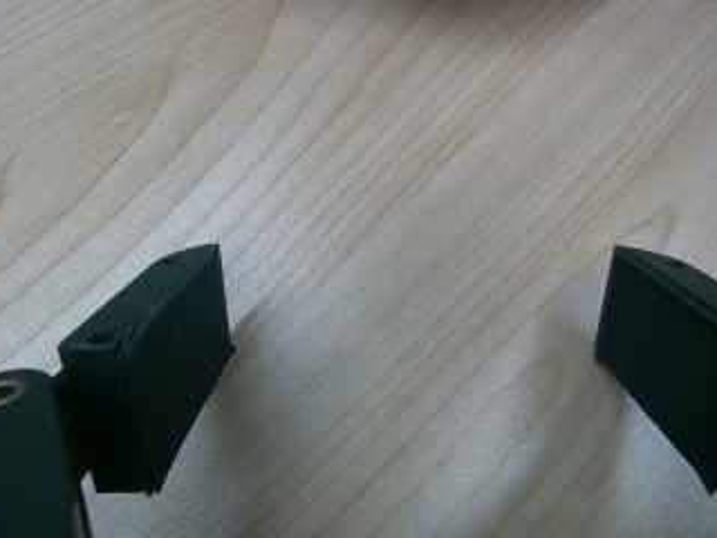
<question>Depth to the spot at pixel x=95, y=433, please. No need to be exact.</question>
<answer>about 0.07 metres</answer>
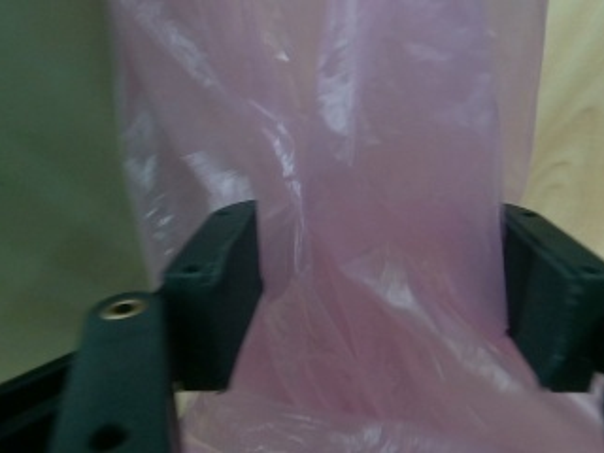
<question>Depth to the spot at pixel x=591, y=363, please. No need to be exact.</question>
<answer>about 0.07 metres</answer>
